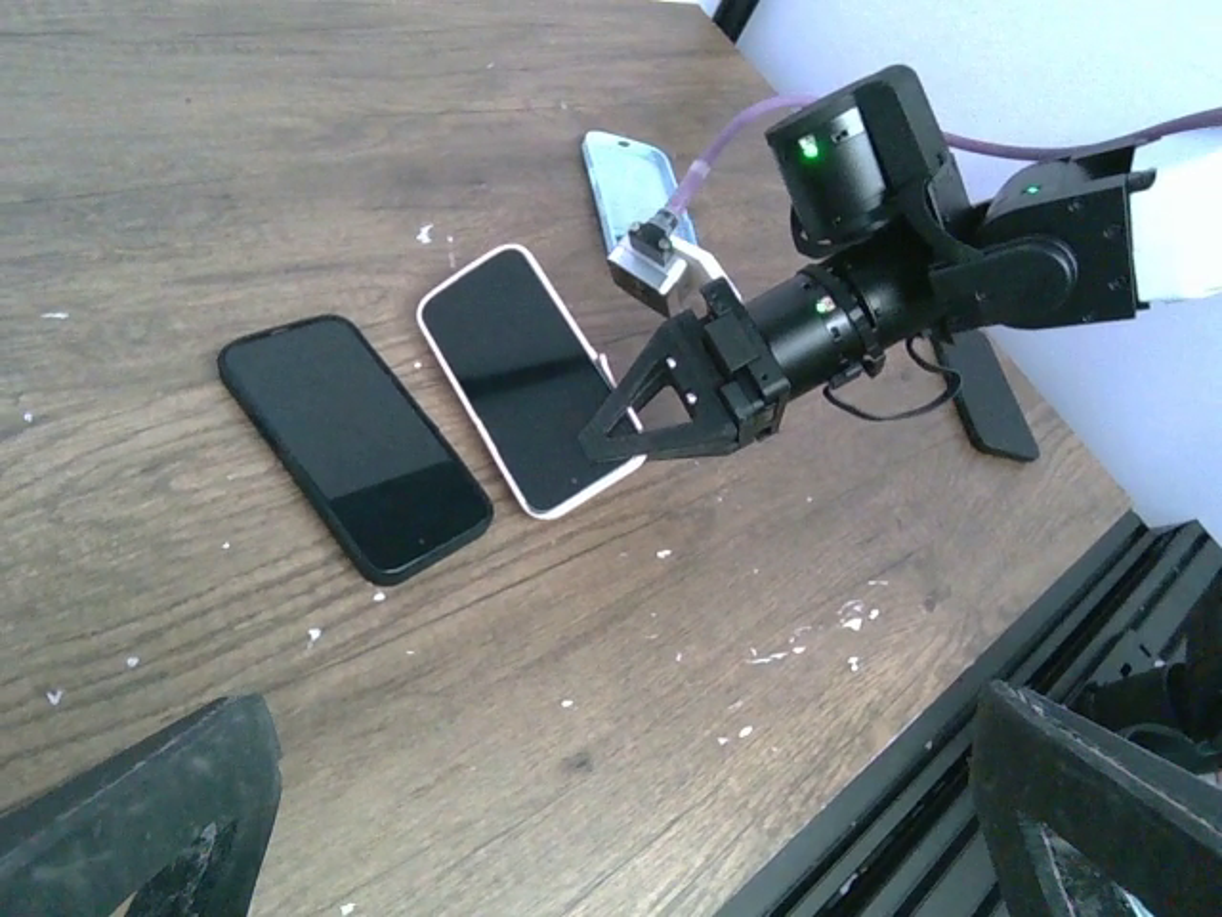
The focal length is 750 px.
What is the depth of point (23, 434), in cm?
32.4
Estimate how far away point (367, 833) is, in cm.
29.8
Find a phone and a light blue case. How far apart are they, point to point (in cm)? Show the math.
Phone: pixel (388, 486), depth ≈ 36.9 cm
Light blue case: pixel (631, 172), depth ≈ 60.8 cm
Gap across the image ≈ 27.7 cm
Depth gap = 60.8 − 36.9 = 23.9 cm
Straight-line distance = √(gap across the image² + depth gap²) = √(27.7² + 23.9²) = 36.6 cm
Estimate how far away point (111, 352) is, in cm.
35.9
